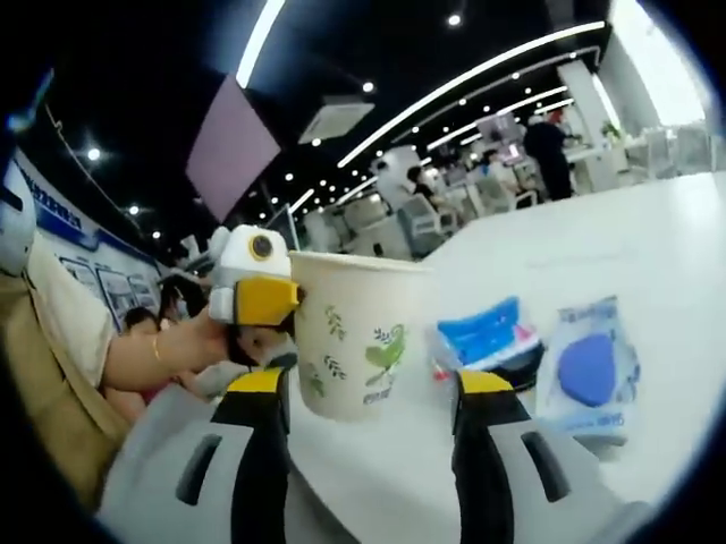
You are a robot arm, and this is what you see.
The depth of the point at (315, 227) is 531 centimetres.
The point at (368, 150) and the point at (200, 341) sit about 536 centimetres from each other.
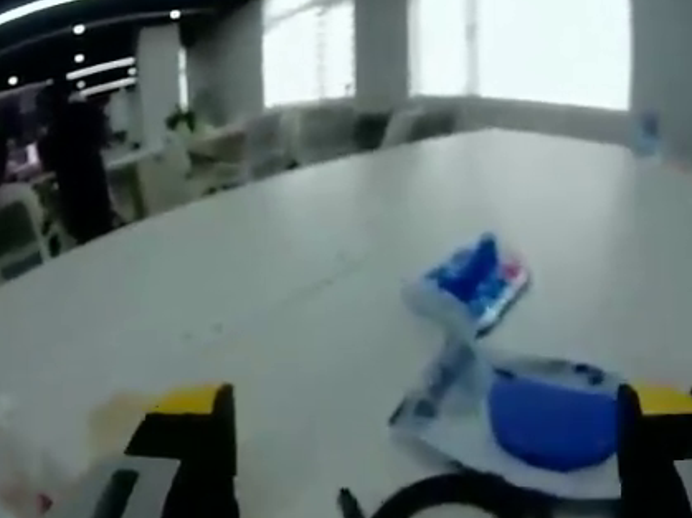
The depth of the small blue packet near (471, 276) is 35 centimetres.
The point at (479, 45) and the small blue packet near (471, 276) sit about 245 centimetres from each other.
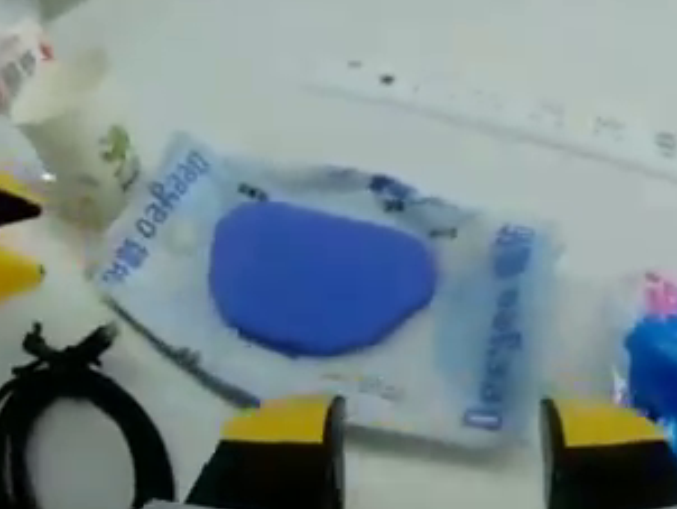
The depth of the point at (485, 279) is 18 centimetres.
The point at (377, 285) and the point at (84, 126) sit about 16 centimetres from each other.
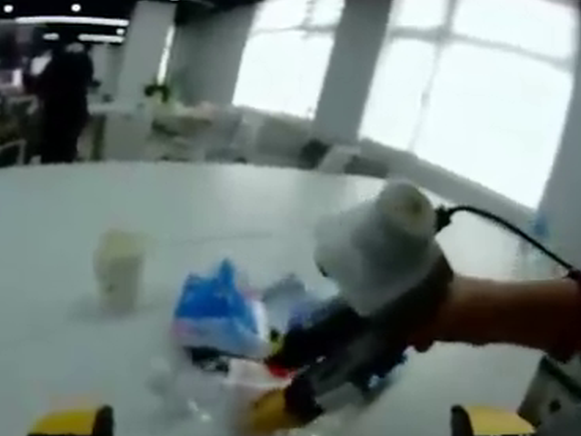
The depth of the tissue pack near (218, 307) is 34 centimetres.
The cup near (118, 271) and the tissue pack near (218, 307) sit about 12 centimetres from each other.
